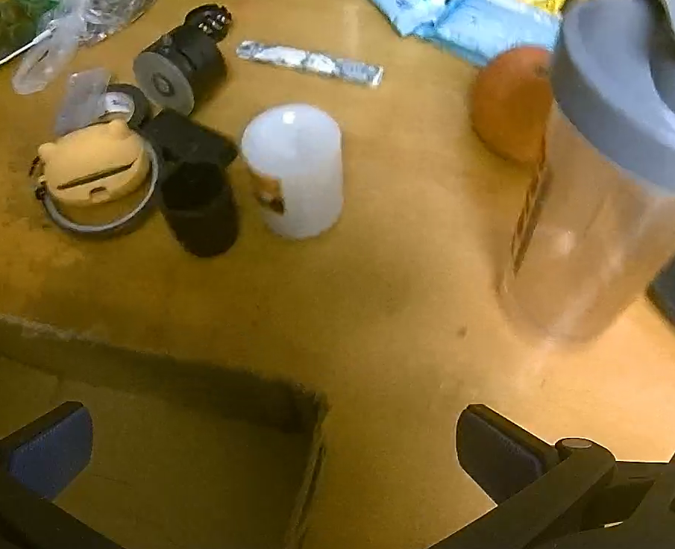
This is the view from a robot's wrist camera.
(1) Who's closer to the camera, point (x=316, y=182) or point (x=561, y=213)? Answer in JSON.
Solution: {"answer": "point (x=561, y=213)"}
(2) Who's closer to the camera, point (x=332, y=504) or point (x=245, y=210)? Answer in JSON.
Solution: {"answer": "point (x=332, y=504)"}
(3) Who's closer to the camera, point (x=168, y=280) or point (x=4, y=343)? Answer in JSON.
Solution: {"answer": "point (x=4, y=343)"}
